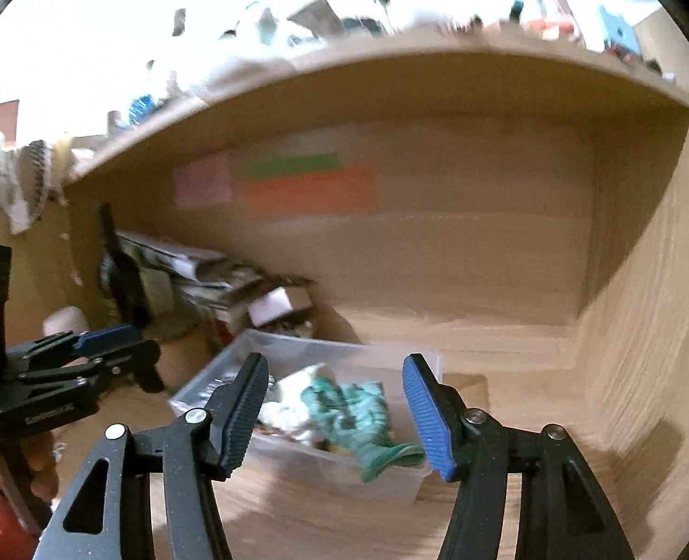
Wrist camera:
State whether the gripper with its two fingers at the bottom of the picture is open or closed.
The gripper is open.
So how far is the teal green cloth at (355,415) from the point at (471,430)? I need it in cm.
15.8 centimetres.
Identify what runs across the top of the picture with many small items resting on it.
It is a wooden shelf.
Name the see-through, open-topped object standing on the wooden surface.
It is a clear plastic storage bin.
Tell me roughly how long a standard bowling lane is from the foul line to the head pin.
It is about 18 metres, or 60 feet, long.
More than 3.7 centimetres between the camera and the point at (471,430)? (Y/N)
Y.
